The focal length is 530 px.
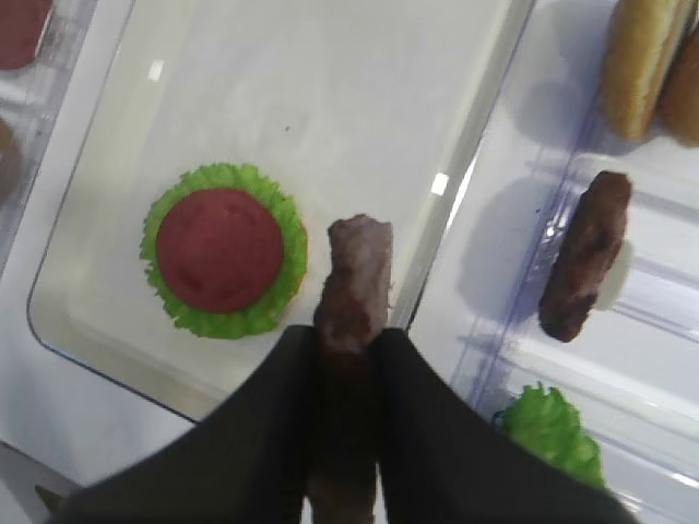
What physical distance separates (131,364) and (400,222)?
217 millimetres

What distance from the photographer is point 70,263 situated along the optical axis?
1.268 feet

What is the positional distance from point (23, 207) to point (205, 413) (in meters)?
0.210

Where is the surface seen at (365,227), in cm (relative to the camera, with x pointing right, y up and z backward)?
(0.3, 0.4, -12.6)

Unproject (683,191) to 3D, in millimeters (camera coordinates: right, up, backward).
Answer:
(191, 31, -312)

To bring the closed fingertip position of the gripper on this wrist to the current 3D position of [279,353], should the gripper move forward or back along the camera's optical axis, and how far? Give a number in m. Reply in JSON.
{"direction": "back", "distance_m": 0.021}

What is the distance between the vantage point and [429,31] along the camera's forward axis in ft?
1.136

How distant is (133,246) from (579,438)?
1.010 feet

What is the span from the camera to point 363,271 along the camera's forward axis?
11.9 centimetres

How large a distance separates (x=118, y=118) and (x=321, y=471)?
0.339m

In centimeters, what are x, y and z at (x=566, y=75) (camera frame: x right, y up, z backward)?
(13.0, 10.4, -32.8)

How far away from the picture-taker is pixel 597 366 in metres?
0.317

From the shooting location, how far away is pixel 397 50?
350 mm

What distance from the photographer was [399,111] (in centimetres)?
34.8

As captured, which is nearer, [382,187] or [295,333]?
[295,333]

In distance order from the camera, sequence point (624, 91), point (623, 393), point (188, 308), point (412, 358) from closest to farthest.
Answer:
point (412, 358) → point (624, 91) → point (623, 393) → point (188, 308)

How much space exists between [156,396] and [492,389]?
0.751 ft

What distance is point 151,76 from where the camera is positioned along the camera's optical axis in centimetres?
38.5

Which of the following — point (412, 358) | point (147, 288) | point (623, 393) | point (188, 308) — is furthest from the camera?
point (147, 288)

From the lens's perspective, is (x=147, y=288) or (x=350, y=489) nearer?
(x=350, y=489)

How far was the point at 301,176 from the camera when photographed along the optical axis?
360 millimetres

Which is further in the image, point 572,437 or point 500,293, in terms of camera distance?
point 500,293

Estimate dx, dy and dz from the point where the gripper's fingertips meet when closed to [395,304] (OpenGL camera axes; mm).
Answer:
(28, -12, -220)

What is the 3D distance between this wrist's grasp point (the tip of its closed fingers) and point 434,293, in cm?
22.4

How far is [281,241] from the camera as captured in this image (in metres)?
0.335

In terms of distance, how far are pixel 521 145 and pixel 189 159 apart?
0.735ft

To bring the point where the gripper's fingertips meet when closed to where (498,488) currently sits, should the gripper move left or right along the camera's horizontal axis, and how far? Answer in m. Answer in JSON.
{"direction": "right", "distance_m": 0.017}
